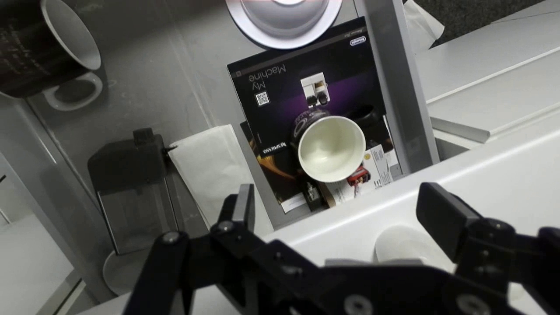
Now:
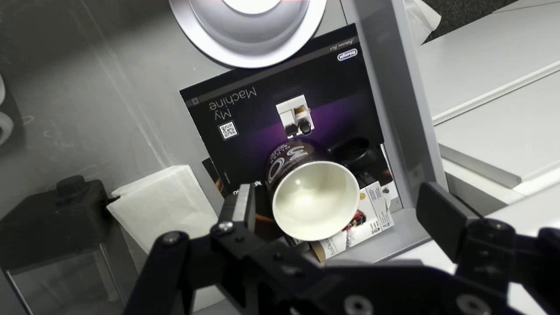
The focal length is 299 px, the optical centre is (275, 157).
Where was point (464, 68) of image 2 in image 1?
[459, 65]
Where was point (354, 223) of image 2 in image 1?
[361, 180]
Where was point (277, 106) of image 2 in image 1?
[301, 80]
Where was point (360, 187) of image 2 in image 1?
[366, 147]
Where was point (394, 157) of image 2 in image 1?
[395, 128]
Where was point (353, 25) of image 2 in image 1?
[363, 17]
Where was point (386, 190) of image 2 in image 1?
[388, 155]
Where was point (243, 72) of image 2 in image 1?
[276, 52]
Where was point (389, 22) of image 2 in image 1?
[390, 14]
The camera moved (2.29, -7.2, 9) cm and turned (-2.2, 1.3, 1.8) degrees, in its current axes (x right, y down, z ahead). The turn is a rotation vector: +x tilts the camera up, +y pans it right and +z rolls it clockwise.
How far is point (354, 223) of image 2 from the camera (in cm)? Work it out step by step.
Match in image 1: (361, 180)
Lens distortion: small
Corrected for the turn = (361, 180) rotated by (2.2, -1.3, -1.8) degrees = (354, 166)
Parallax in y = 166 − 223 = -57 px
Pixels from centre = 166 − 157 = 9 px
Depth = (focal length × move down − pixels from centre × move ahead) ÷ parallax = (299 × (-7.2) − 9 × 9) ÷ (-57) = (-2152.8 − 81) ÷ (-57) = -2233.8 ÷ (-57) = 39.2 cm
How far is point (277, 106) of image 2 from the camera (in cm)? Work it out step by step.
Match in image 1: (301, 80)
Lens distortion: small
Corrected for the turn = (301, 80) rotated by (2.2, -1.3, -1.8) degrees = (292, 67)
Parallax in y = 67 − 106 = -39 px
Pixels from centre = 67 − 157 = -90 px
Depth = (focal length × move down − pixels from centre × move ahead) ÷ parallax = (299 × (-7.2) − (-90) × 9) ÷ (-39) = (-2152.8 − (-810)) ÷ (-39) = -1342.8 ÷ (-39) = 34.4 cm
